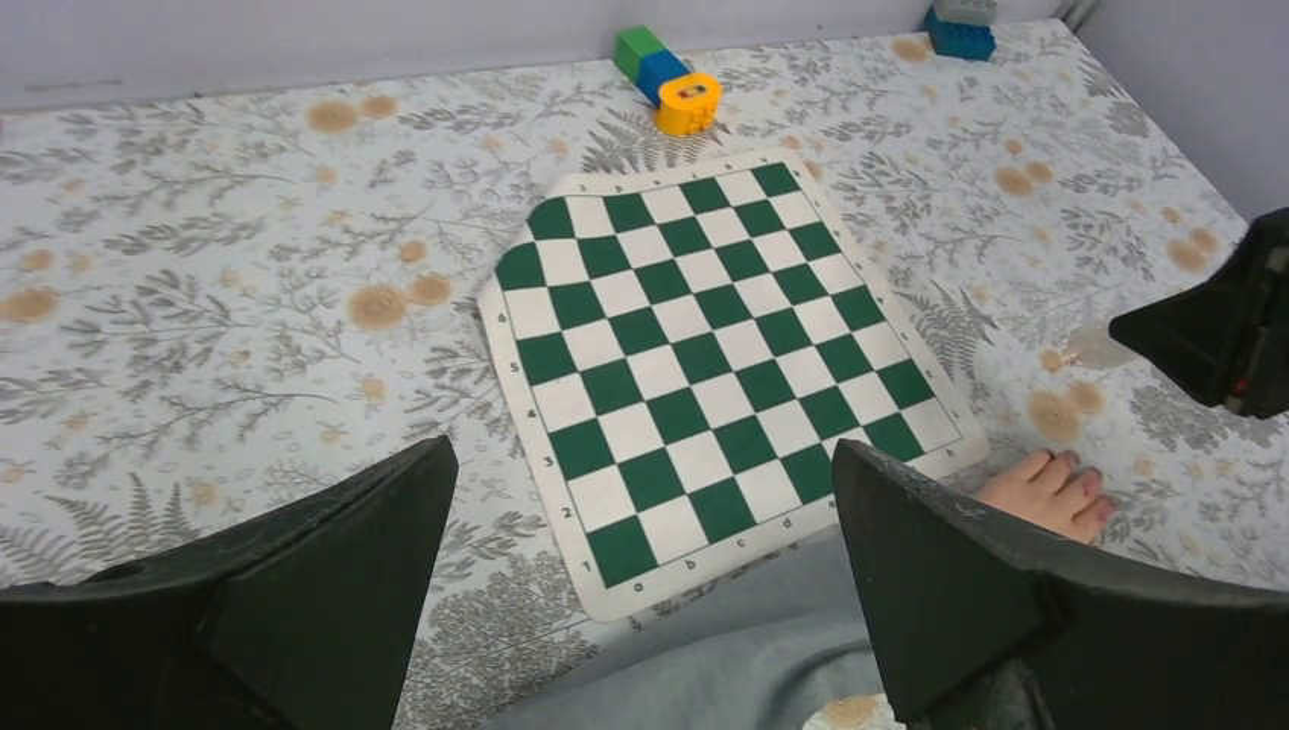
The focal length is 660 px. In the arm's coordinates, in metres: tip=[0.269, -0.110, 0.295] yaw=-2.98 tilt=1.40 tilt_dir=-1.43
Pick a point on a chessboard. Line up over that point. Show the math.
Chessboard: pixel (704, 342)
Where the gripper would land: (572, 638)
Offset right in the picture ≈ 0.088 m
Offset up in the picture ≈ 0.216 m
Picture right, in the arm's axes = (cos(yaw), sin(yaw)) = (cos(-2.98), sin(-2.98)) = (-0.987, -0.161)
Picture up, in the arm's axes = (-sin(yaw), cos(yaw)) = (0.161, -0.987)
Move = offset right * picture right + offset up * picture up = 0.088 * (-0.987, -0.161) + 0.216 * (0.161, -0.987) = (-0.052, -0.227) m
Target = tip + move = (0.269, -0.110) + (-0.052, -0.227) = (0.217, -0.337) m
Length of the move = sqrt((-0.052)^2 + (-0.227)^2) = 0.233 m
Lined up to begin with (within 0.02 m)? 0.233 >= 0.02, so no
